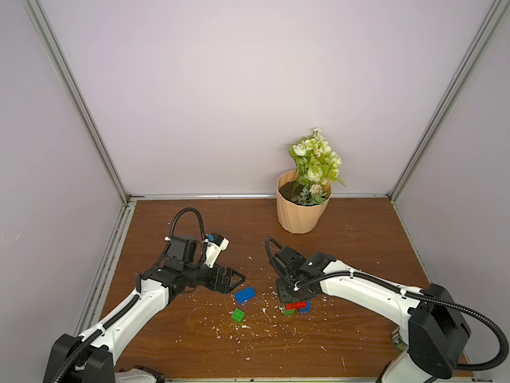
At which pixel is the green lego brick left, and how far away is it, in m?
(238, 315), 0.884 m
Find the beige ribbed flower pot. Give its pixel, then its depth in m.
(295, 218), 1.003 m
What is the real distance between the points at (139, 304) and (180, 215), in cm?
22.7
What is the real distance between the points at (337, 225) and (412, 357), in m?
0.683
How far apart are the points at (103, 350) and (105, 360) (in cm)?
2.0
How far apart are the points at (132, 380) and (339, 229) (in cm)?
87.7
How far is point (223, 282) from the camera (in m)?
0.726
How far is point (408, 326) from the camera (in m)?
0.448
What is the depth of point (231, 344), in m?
0.850
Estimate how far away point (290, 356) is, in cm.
82.3
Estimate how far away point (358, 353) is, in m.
0.825
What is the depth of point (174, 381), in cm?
79.7
